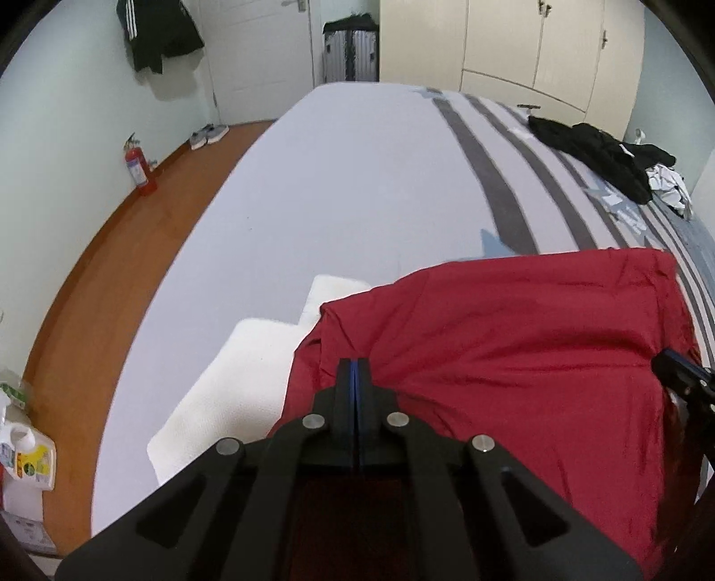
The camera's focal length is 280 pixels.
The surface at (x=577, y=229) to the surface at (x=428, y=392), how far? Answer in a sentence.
Between the surface at (x=577, y=229) and the surface at (x=428, y=392), the distance is 26.5 cm.
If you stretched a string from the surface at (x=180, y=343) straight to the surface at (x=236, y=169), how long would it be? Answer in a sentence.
The vector from the surface at (x=180, y=343) to the surface at (x=236, y=169) has a length of 23.3 cm.
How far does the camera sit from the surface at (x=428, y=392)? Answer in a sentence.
From the viewpoint of this photo, the surface at (x=428, y=392) is 13.2 cm away.
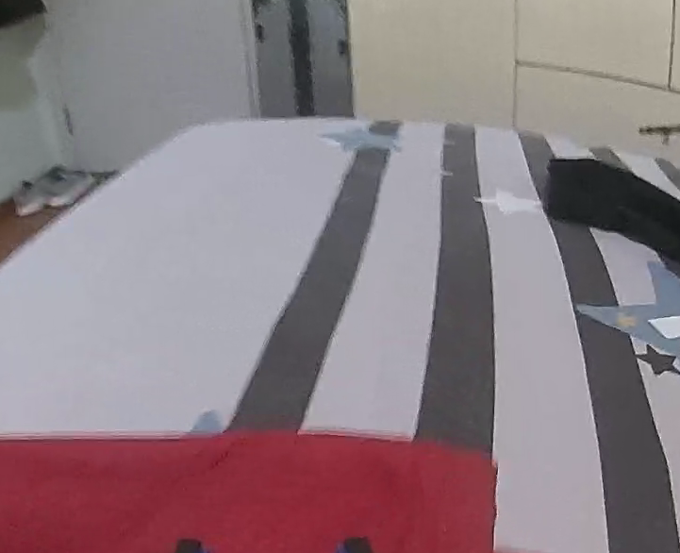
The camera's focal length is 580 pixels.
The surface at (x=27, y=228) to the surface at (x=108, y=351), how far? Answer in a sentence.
Between the surface at (x=27, y=228) and the surface at (x=108, y=351), the distance is 173.1 cm.
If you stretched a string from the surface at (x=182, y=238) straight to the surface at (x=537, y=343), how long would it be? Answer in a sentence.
The vector from the surface at (x=182, y=238) to the surface at (x=537, y=343) has a length of 31.4 cm.
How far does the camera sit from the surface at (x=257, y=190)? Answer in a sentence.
From the viewpoint of this photo, the surface at (x=257, y=190) is 60.1 cm away.
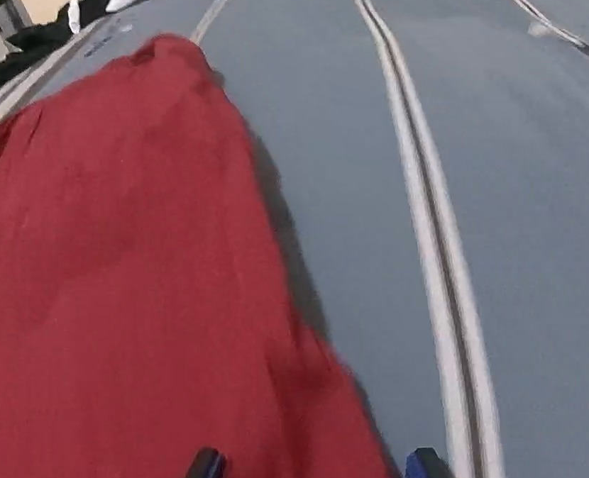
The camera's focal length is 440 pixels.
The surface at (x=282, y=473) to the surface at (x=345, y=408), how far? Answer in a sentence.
Between the surface at (x=282, y=473) and the surface at (x=345, y=408), the distance is 2.6 cm.
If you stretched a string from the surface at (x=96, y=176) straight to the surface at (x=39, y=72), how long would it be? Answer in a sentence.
The vector from the surface at (x=96, y=176) to the surface at (x=39, y=72) has a length of 52.3 cm.
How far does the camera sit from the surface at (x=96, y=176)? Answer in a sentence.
From the viewpoint of this photo, the surface at (x=96, y=176) is 22.5 cm away.
